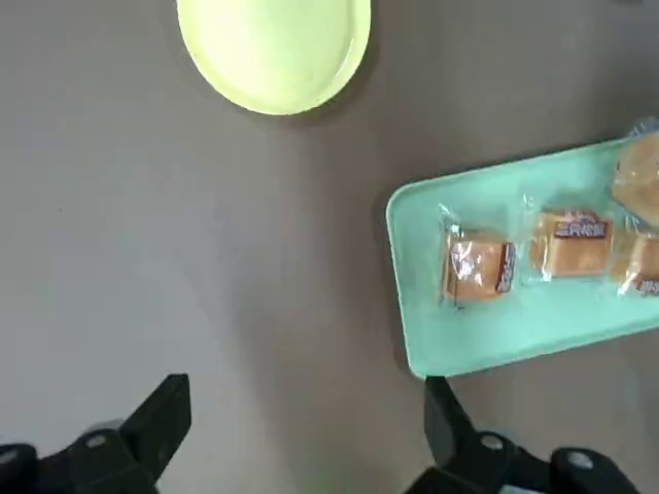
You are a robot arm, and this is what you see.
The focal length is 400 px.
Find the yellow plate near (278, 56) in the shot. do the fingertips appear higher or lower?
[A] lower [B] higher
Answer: A
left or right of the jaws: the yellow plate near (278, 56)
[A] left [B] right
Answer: A
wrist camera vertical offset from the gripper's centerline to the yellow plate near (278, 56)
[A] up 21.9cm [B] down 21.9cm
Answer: A
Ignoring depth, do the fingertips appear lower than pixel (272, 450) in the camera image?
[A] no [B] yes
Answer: A
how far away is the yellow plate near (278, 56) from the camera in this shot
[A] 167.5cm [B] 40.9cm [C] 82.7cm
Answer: B
